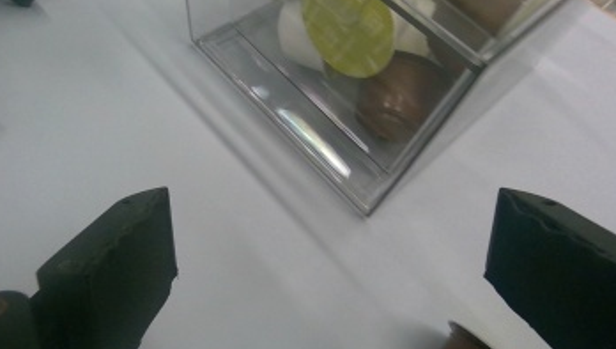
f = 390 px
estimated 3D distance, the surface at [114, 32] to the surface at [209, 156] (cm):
11
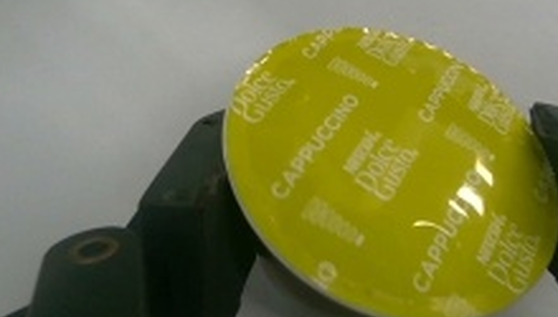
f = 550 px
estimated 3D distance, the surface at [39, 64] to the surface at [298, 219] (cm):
8
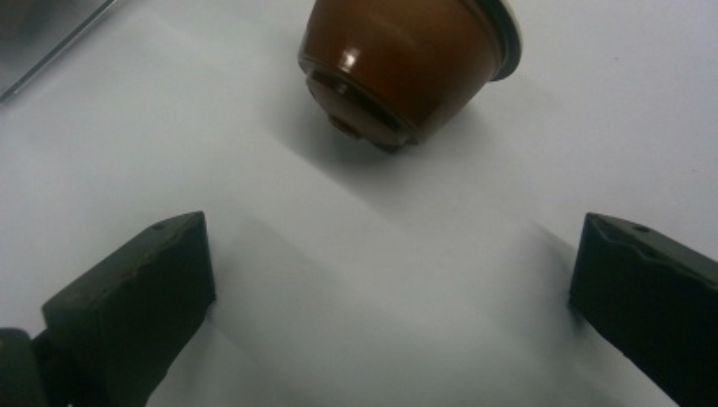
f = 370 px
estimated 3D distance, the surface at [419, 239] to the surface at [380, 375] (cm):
4
